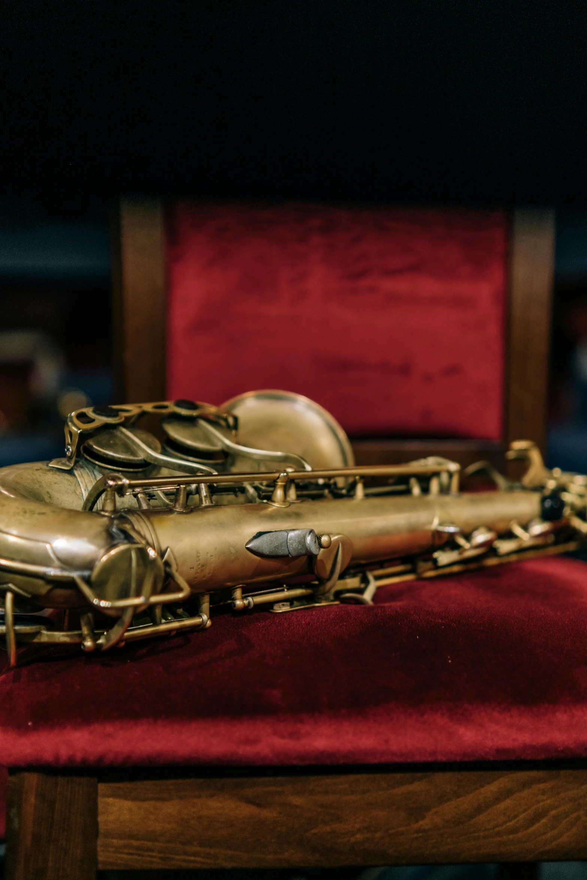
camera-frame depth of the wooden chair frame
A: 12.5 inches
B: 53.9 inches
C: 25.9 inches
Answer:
C
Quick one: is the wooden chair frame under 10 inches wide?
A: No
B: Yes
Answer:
A
